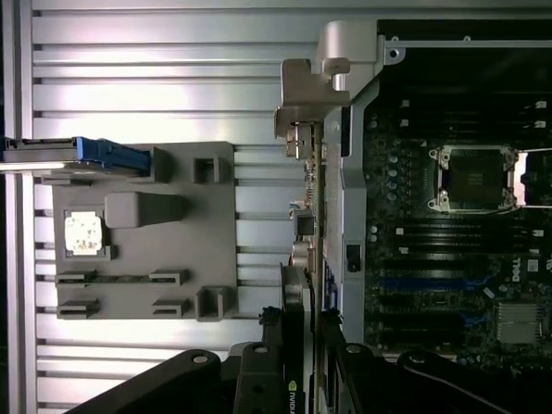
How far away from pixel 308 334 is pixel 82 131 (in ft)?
1.35

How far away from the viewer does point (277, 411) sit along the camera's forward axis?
2.94 inches

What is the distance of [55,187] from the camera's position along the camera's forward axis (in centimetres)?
43.6

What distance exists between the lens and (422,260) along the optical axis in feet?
1.32

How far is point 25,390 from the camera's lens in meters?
0.45

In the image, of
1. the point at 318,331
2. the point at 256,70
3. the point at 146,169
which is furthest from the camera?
the point at 256,70

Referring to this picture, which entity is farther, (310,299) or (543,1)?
(543,1)

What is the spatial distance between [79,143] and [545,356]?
1.693ft

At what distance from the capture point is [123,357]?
44.3 centimetres

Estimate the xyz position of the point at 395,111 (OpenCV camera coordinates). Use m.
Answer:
(0.131, -0.104, 0.399)

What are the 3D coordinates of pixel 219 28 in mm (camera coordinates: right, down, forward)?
(-66, -209, 428)

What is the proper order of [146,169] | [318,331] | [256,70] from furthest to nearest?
1. [256,70]
2. [146,169]
3. [318,331]

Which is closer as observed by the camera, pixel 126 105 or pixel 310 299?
pixel 310 299

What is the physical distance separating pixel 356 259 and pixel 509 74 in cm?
23.7

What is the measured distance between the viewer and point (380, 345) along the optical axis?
40.6 cm

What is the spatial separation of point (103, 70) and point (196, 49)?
117 mm

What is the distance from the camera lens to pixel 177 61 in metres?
0.43

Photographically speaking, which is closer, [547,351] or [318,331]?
[318,331]

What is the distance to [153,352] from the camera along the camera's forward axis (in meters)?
0.44

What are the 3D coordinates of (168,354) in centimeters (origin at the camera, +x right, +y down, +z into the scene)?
(-13.1, 17.9, 44.0)

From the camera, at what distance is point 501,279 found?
15.76 inches

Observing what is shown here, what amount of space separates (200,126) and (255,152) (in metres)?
0.07

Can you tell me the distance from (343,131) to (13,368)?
492mm
